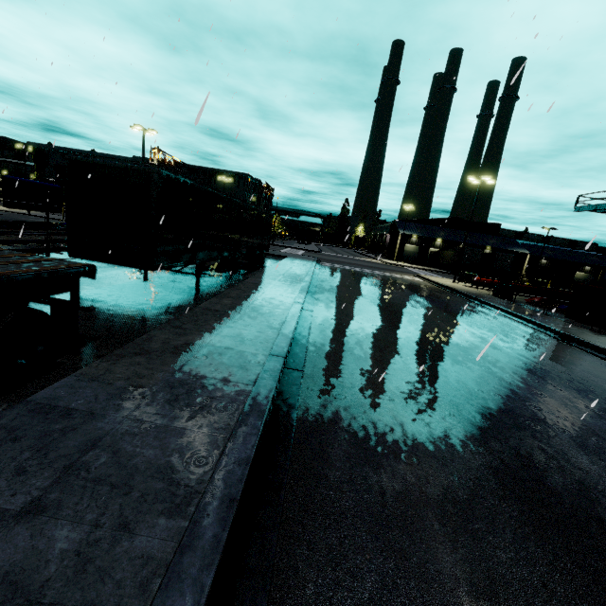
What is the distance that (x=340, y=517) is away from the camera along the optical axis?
3.04 meters

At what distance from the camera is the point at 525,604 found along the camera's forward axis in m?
2.52

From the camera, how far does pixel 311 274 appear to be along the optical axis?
19281mm

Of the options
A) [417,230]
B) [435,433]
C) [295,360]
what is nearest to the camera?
[435,433]

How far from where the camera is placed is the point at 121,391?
4.07m

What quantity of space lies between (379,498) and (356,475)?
1.16ft

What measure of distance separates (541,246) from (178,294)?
79.4m

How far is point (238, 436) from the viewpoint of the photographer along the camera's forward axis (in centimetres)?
354

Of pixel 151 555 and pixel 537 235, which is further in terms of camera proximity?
pixel 537 235

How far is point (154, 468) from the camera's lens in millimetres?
2947

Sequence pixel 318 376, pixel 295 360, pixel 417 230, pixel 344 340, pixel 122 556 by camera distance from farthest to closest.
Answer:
pixel 417 230, pixel 344 340, pixel 295 360, pixel 318 376, pixel 122 556

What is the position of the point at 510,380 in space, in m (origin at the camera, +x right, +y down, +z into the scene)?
(5.13, 1.90, 7.47)

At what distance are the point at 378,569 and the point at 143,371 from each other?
392cm

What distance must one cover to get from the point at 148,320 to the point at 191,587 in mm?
7139

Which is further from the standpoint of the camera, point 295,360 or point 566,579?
point 295,360

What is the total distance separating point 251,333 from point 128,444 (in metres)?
3.97

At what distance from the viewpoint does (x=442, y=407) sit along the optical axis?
5578mm

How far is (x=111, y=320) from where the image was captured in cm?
773

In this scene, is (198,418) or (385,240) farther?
(385,240)

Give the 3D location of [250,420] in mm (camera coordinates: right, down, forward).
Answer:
(-668, 1499, 3854)

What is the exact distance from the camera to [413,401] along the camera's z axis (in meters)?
5.61

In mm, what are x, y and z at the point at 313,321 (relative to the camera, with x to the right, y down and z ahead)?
(353, 599, 9828)

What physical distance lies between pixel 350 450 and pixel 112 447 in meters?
2.80
